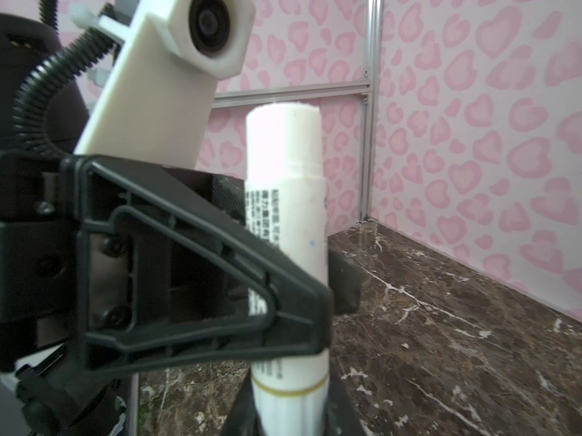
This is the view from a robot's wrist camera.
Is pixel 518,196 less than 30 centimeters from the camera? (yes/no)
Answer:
No
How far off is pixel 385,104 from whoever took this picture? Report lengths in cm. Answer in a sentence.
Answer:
Measured from the camera, pixel 385,104 is 72.6 centimeters away.
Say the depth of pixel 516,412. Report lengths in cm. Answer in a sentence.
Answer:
Looking through the camera, pixel 516,412 is about 32.4 centimeters away.
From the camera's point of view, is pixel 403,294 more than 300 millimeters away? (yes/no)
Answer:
Yes
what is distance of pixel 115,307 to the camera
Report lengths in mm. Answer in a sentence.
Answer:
The distance between the lens and pixel 115,307 is 79 millimeters.
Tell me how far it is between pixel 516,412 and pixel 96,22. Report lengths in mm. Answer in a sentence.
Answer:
The straight-line distance between pixel 516,412 and pixel 96,22 is 545 millimeters.
